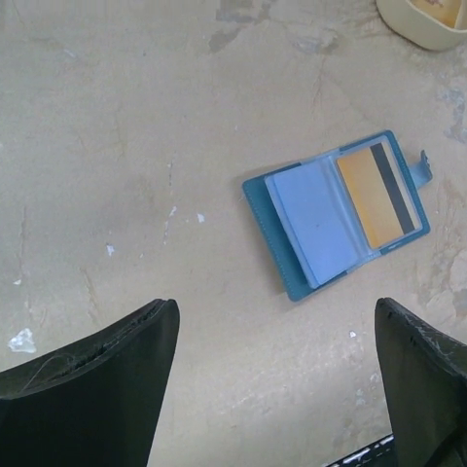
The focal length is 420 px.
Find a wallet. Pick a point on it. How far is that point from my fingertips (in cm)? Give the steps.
Where the fingertips would meet: at (275, 308), depth ≈ 14.8 cm
Wallet: at (335, 204), depth ≈ 35.6 cm
Forward = object depth − fingertip depth = 35.6 − 14.8 = 20.8 cm
Right of the fingertips ≈ 4.0 cm
Down from the fingertips ≈ -5.3 cm
Total distance = √(forward² + right² + down²) = √(20.8² + 4.0² + (-5.3)²) = 21.8 cm
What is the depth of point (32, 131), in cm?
30.0
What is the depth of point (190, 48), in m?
0.340
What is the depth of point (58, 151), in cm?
30.5
